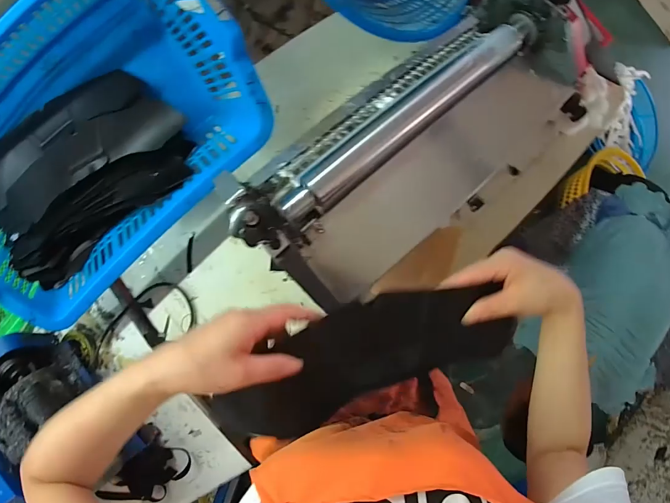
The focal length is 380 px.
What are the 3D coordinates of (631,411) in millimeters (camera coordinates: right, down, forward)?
(1476, 770, 1302)

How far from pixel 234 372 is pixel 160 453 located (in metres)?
0.476

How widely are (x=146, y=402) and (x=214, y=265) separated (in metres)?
0.381

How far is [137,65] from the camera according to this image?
0.513 meters

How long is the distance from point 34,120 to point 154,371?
51.3cm

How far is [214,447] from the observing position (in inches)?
23.30

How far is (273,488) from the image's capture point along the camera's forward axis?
22.9 centimetres

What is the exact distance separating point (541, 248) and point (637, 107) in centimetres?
108.9

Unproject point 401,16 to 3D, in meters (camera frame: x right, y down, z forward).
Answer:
(0.139, -0.453, 0.625)

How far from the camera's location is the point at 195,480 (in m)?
0.584

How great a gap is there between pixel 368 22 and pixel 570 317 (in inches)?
20.98

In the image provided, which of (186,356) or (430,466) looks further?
(186,356)

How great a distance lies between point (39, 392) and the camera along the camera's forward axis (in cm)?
39.9

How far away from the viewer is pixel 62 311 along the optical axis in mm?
477

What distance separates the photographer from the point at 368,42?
670 millimetres

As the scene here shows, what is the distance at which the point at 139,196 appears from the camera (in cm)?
53.3

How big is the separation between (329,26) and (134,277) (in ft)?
2.006

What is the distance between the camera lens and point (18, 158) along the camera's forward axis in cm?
43.7

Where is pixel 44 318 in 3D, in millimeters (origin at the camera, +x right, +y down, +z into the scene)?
(-454, 107, 458)
